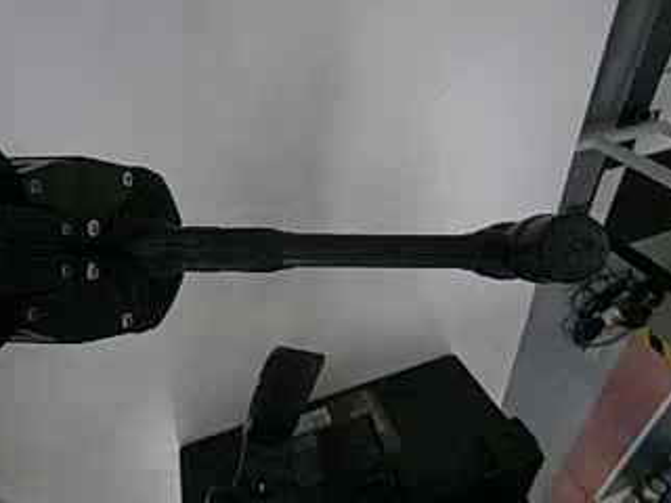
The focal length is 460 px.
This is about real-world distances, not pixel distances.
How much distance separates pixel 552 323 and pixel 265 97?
2.193 m

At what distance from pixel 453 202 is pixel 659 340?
2483 mm

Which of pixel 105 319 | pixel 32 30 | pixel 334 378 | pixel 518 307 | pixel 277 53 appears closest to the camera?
pixel 105 319

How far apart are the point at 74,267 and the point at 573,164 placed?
1.690 metres

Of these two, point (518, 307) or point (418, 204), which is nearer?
point (418, 204)

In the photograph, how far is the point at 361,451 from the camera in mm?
437

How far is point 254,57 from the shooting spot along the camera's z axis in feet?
0.906

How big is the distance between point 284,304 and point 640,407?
3.671 metres

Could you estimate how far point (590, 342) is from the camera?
7.502 feet

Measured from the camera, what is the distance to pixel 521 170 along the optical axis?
0.412 metres

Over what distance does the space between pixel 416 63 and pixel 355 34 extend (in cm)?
5.2

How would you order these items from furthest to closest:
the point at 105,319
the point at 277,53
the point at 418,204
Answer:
the point at 418,204, the point at 277,53, the point at 105,319

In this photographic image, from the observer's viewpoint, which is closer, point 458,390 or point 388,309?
point 388,309

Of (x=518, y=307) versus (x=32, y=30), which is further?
(x=518, y=307)

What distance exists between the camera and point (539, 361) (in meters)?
2.349

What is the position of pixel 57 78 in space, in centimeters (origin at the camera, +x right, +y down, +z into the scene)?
(-15.4, -9.6, 24.5)

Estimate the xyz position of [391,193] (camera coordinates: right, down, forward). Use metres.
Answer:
(0.046, -0.048, 0.377)

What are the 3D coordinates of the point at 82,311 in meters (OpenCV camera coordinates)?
(-0.074, 0.017, 0.130)

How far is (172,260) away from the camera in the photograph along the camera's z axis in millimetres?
161

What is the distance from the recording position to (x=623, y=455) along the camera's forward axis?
11.986 feet

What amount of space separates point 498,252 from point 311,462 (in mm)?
356

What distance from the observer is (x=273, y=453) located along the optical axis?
264mm

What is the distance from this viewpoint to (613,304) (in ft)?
7.000
